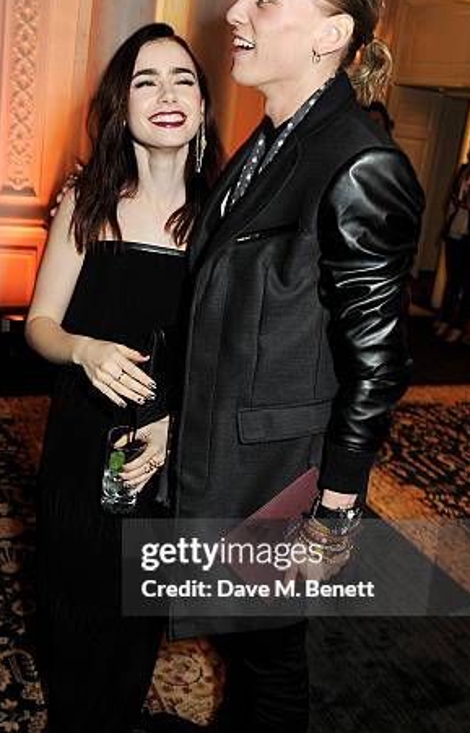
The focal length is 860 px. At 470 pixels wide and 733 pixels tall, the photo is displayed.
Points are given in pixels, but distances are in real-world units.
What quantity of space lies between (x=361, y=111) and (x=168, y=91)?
1.38ft

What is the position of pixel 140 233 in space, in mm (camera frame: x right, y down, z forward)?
(-189, -266, 1725)

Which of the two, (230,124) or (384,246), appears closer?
(384,246)

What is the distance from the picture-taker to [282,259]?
4.41 feet

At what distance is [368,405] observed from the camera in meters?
1.35

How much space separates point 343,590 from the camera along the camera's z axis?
327 centimetres

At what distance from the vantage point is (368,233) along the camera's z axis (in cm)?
128

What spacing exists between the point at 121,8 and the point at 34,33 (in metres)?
0.61

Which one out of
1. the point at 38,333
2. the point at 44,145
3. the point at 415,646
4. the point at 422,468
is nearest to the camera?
the point at 38,333

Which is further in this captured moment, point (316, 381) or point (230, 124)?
point (230, 124)

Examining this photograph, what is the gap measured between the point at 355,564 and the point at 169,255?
196 cm

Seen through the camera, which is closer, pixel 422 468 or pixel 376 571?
pixel 376 571

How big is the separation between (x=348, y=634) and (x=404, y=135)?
797 cm

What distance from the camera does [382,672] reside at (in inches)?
101

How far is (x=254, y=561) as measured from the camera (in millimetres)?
1536

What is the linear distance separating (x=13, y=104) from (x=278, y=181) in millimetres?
4366

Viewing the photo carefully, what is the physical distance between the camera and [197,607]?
1549mm

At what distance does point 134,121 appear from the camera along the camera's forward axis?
5.40 ft

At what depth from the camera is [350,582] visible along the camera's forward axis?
3.28m

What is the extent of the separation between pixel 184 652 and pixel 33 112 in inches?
153

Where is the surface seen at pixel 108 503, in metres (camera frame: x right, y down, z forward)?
(-0.24, 0.26, 1.62)

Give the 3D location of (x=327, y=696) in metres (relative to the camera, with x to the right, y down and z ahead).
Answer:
(0.26, 0.94, 2.42)

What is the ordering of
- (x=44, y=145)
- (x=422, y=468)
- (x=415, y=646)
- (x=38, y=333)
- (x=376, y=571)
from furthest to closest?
(x=44, y=145) > (x=422, y=468) > (x=376, y=571) > (x=415, y=646) > (x=38, y=333)
